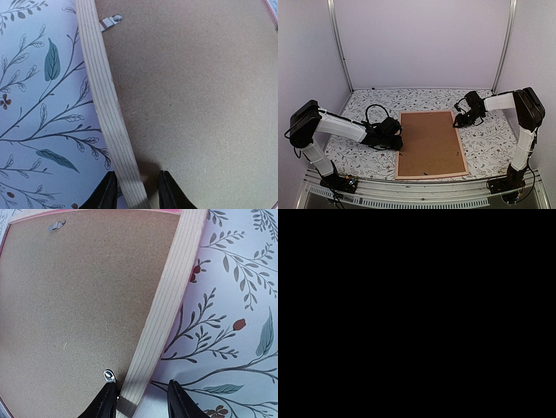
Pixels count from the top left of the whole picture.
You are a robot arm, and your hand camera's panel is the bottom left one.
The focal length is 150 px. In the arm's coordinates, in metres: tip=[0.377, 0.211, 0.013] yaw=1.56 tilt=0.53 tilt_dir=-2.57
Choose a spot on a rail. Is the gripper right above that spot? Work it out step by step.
Rail: at (169, 296)
Spot straight below the gripper: (141, 388)
Gap right in the image ≈ 0.019 m
Gap up in the image ≈ 0.061 m
Image right, in the arm's axes = (cos(yaw), sin(yaw)) = (cos(1.56), sin(1.56)) = (0.011, 1.000)
Image up, in the arm's axes = (-sin(yaw), cos(yaw)) = (-1.000, 0.011)
Move = gap right × image right + gap up × image up = 0.019 × (0.011, 1.000) + 0.061 × (-1.000, 0.011) = (-0.061, 0.020) m
Goal = tip + move = (0.377, 0.211) + (-0.061, 0.020) = (0.316, 0.231) m
Distance to move = √((-0.061)² + 0.020²) = 0.064 m
Lined up (within 0.02 m)? 0.064 ≥ 0.02, so no
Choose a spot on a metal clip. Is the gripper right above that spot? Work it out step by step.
Metal clip: at (109, 376)
Spot straight below the gripper: (141, 388)
Gap right in the image ≈ -0.025 m
Gap up in the image ≈ 0.006 m
Image right, in the arm's axes = (cos(yaw), sin(yaw)) = (cos(1.56), sin(1.56)) = (0.011, 1.000)
Image up, in the arm's axes = (-sin(yaw), cos(yaw)) = (-1.000, 0.011)
Move = gap right × image right + gap up × image up = -0.025 × (0.011, 1.000) + 0.006 × (-1.000, 0.011) = (-0.006, -0.025) m
Goal = tip + move = (0.377, 0.211) + (-0.006, -0.025) = (0.371, 0.186) m
Distance to move = √((-0.006)² + (-0.025)²) = 0.026 m
Lined up (within 0.02 m)? 0.026 ≥ 0.02, so no
